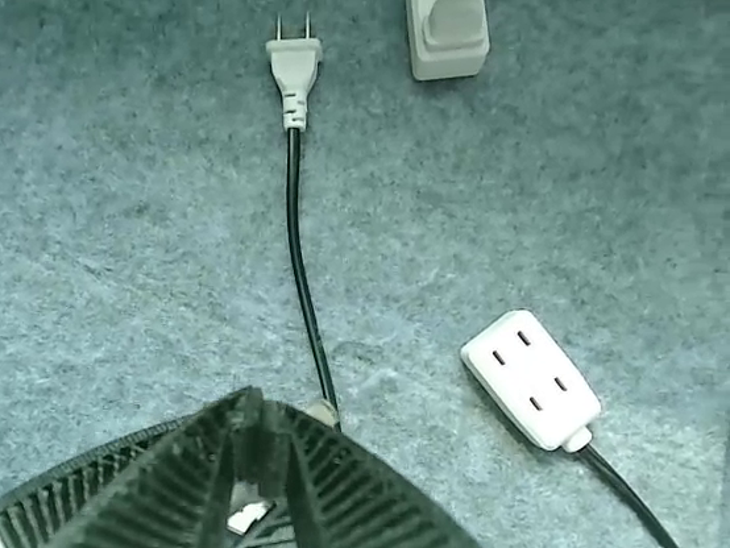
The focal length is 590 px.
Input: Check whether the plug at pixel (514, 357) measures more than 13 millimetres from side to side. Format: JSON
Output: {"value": true}
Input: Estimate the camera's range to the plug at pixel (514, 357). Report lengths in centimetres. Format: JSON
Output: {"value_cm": 19.0}
